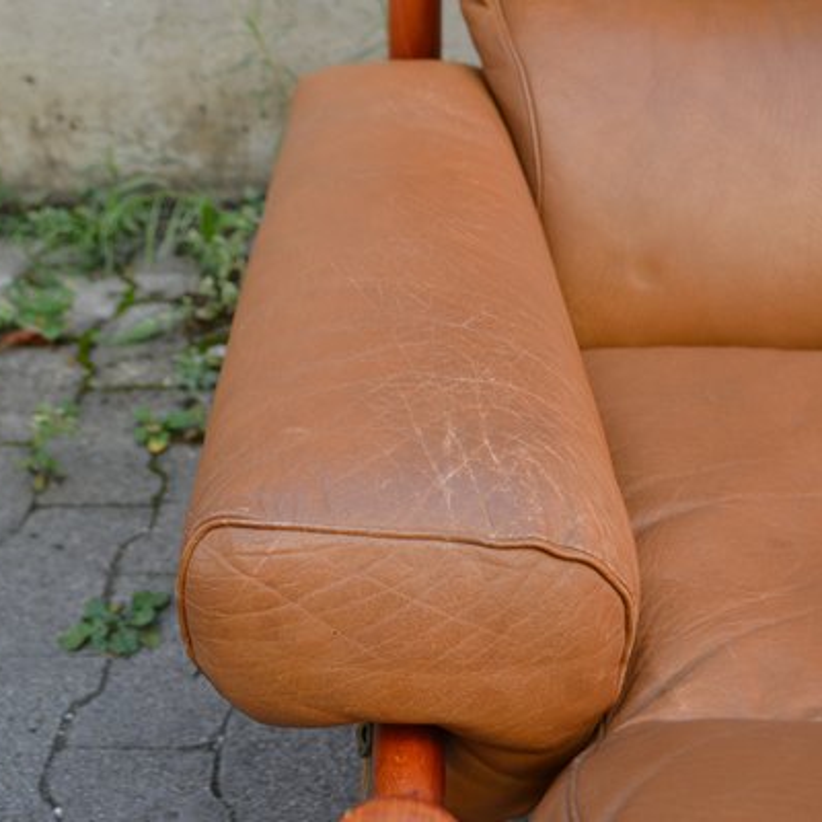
Which is nearer in depth, the surface at (266,475) or the paving stone near (3,701)? It looks like the surface at (266,475) is nearer.
Judge whether the surface at (202,619) lies more than 2 metres away from the camera. Answer yes or no. No.
How far is the surface at (266,475) located from the paving stone near (3,701)? No need to be exact. Somewhere around 0.7 metres.
Which is farther out, the green weed near (118,625) or the surface at (235,551)? The green weed near (118,625) is the more distant one.
Where along the depth axis is the surface at (107,617), counting from the camera? No need to be exact. 1.9 metres or so.
Between the green weed near (118,625) and the surface at (235,551), what's the distance? No need to be exact. Roughly 0.7 metres in a straight line.
